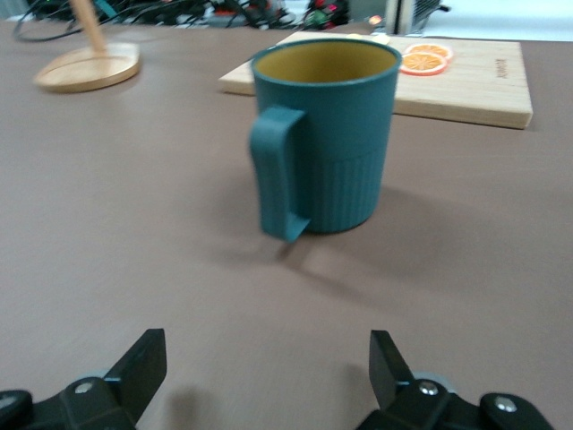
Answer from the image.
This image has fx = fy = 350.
Give an estimate of the overall length of the cup. Answer in centimetres. A rough figure will do. Physically, the cup is about 12 cm in length.
camera to the cup distance pls
Answer in centimetres. A rough figure will do. The cup lies at roughly 17 cm from the camera.
